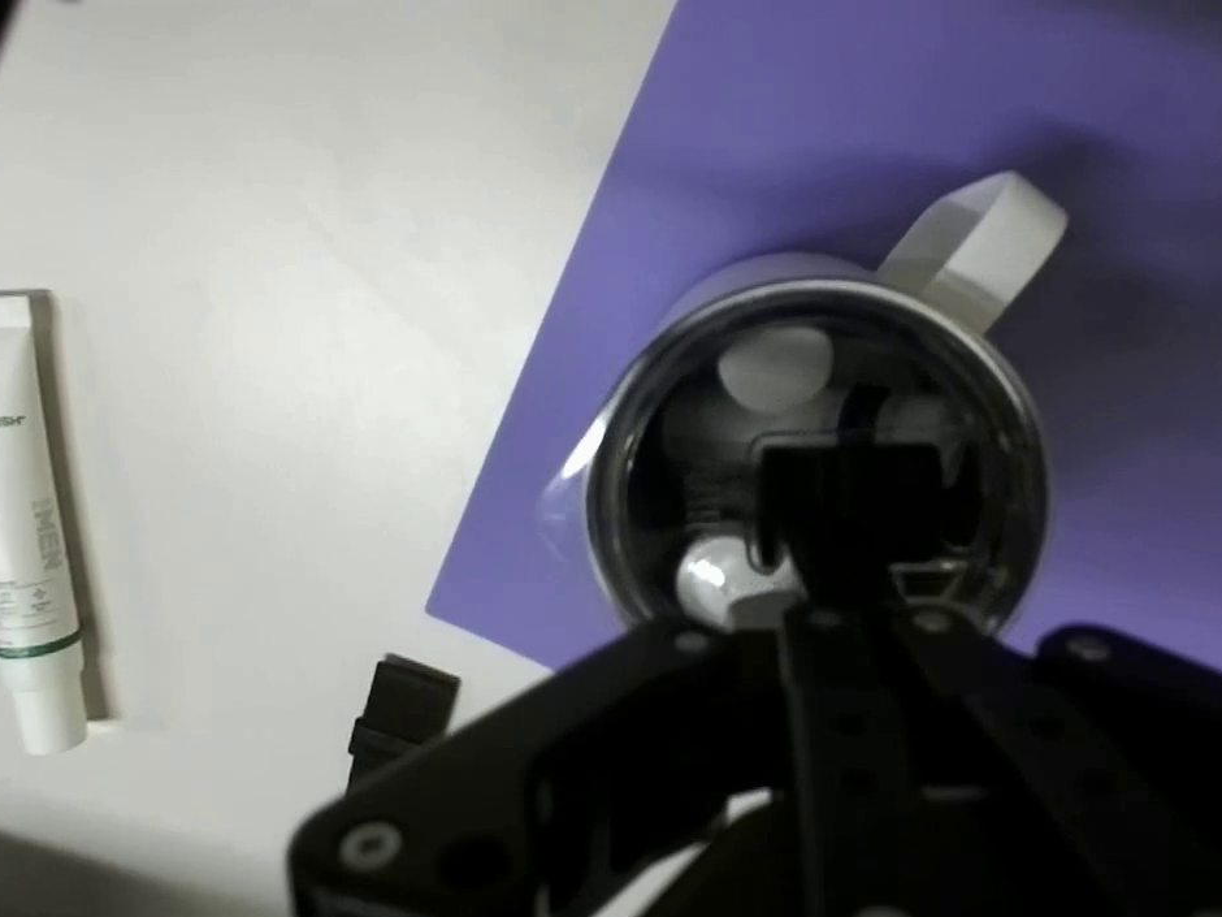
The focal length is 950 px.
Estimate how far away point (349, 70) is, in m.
0.258
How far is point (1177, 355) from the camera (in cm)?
25.9
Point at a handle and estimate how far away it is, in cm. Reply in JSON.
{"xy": [969, 255], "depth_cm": 17.6}
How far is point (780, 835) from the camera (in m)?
0.089
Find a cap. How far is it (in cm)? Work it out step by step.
Position in the image: (51, 710)
Endpoints: (45, 686), (59, 751)
Apparent span = √((59 - 45)² + (751 - 686)²) = 66 px
Actual span ≈ 2.2 cm
Distance from the camera = focal length · actual span / apparent span = 950 · 2.2 / 66 = 31.7 cm
